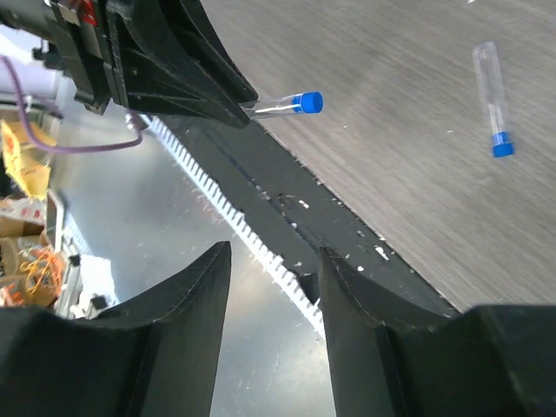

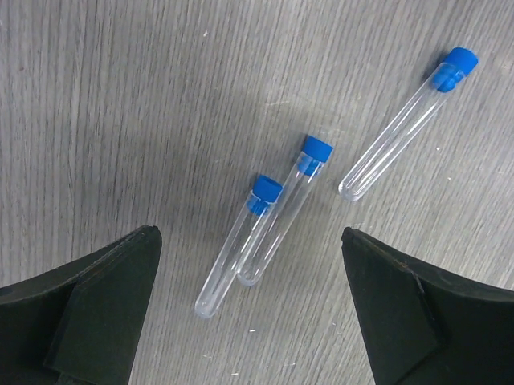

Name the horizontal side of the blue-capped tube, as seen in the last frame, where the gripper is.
left
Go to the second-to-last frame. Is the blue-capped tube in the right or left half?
right
